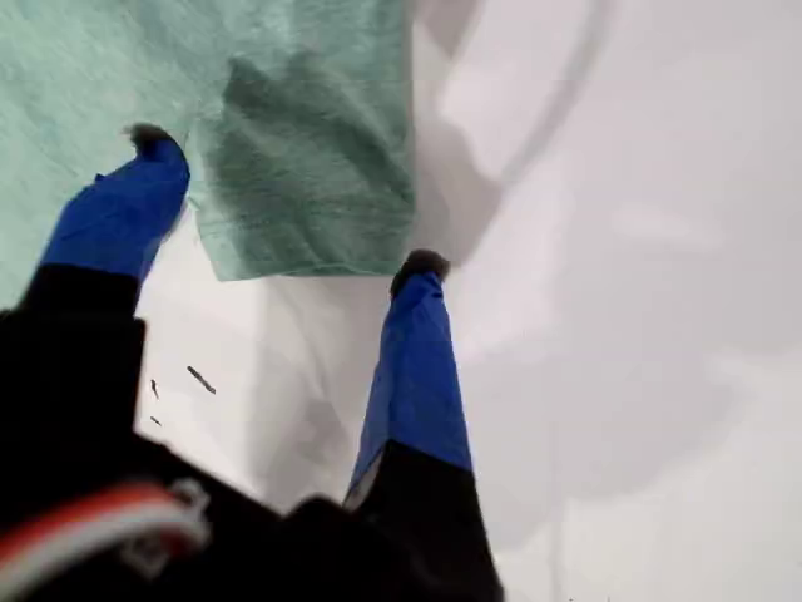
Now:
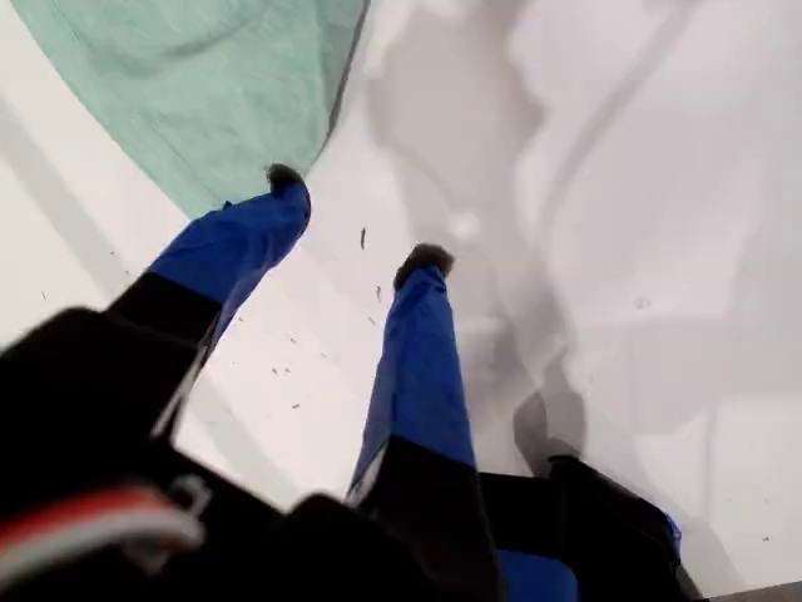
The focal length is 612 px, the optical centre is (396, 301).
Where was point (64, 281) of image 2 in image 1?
out of view
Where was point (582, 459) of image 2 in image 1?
hidden
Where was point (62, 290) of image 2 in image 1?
out of view
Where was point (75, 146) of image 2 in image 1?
out of view
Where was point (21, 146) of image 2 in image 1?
out of view
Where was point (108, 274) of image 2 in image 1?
out of view
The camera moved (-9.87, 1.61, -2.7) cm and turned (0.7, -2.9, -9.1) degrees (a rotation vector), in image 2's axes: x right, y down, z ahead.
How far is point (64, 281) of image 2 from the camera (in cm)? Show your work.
Same point in image 1: out of view, so can't triangulate
Depth by eye: about 39.3 cm
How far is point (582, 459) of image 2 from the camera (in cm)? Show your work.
Same point in image 1: hidden, so can't triangulate
Depth by eye: about 30.0 cm
